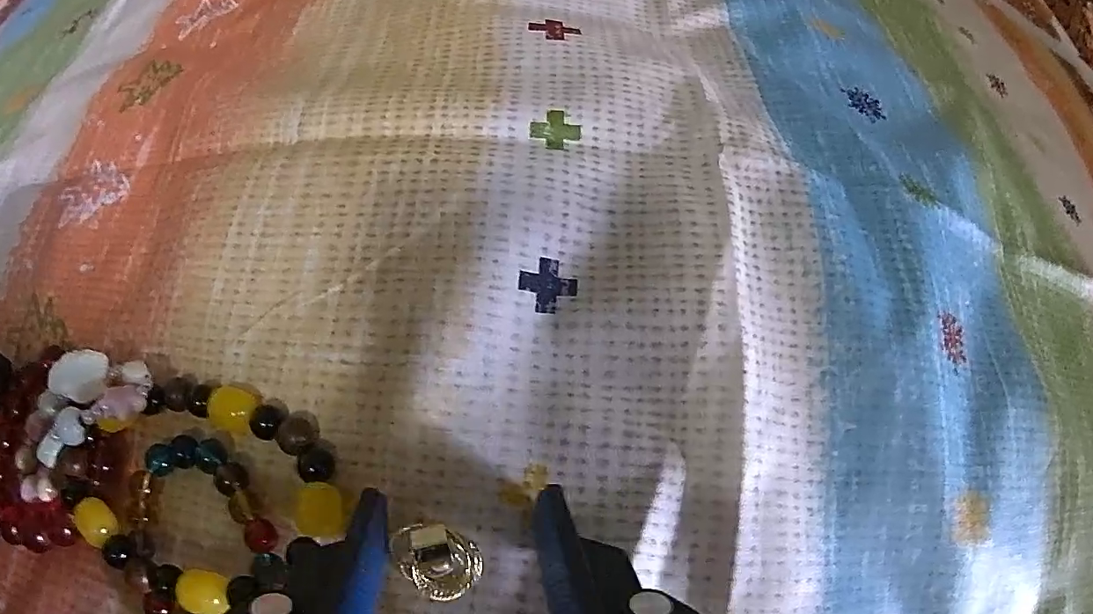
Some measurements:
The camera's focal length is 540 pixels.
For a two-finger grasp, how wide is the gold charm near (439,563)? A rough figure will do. about 2 cm
